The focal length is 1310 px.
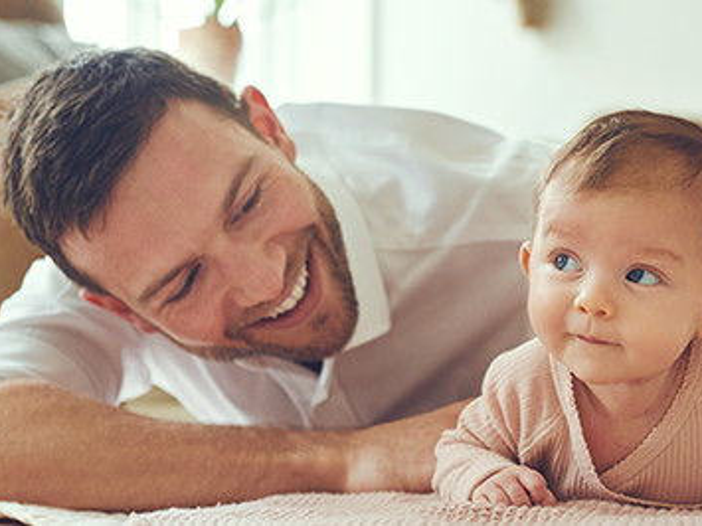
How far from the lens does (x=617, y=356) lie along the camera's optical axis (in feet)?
2.69

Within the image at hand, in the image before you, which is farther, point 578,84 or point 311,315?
point 578,84

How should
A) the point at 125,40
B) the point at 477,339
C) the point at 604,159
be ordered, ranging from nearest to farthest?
the point at 604,159
the point at 477,339
the point at 125,40

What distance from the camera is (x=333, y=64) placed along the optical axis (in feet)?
15.1

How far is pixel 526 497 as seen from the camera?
878 millimetres

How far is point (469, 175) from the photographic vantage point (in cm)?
127

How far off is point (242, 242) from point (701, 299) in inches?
15.1

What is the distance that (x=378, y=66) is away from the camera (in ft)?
15.1

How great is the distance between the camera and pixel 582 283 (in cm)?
81

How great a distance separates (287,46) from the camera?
4.57 meters

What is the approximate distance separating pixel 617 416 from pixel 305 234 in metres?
0.33

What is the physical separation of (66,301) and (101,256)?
17cm

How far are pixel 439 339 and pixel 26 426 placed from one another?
40 centimetres

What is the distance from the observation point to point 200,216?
1039 mm

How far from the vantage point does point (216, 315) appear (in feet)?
3.56

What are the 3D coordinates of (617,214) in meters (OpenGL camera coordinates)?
(0.16, 0.03, -0.81)

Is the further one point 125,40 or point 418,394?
point 125,40

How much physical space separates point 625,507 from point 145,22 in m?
3.47

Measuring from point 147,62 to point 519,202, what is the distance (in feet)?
1.22

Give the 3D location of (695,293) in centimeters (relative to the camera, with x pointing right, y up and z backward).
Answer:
(21, -2, -82)

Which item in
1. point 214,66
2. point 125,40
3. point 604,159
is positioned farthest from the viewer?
point 125,40

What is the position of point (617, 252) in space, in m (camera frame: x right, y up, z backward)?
(0.16, 0.01, -0.81)

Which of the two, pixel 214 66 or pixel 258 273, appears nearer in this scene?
pixel 258 273
